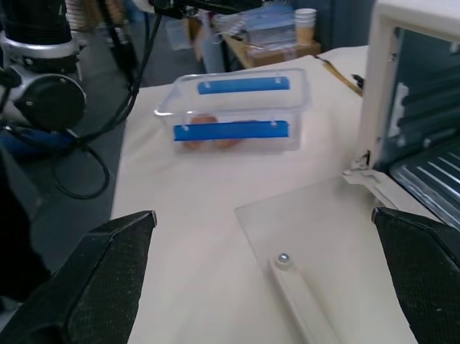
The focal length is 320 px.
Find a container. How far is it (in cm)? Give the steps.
Position in the image: (249, 110)
Edges: (161, 117), (304, 108)
Size in the image = √((304 - 161)² + (117 - 108)²) = 143 px
Physical size ≈ 18.1 cm
Distance = focal length × physical size / size in the image = 320 × 18.1 / 143 = 40.5 cm
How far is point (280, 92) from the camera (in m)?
0.498
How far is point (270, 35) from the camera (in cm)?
112.8
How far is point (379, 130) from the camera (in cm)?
30.1
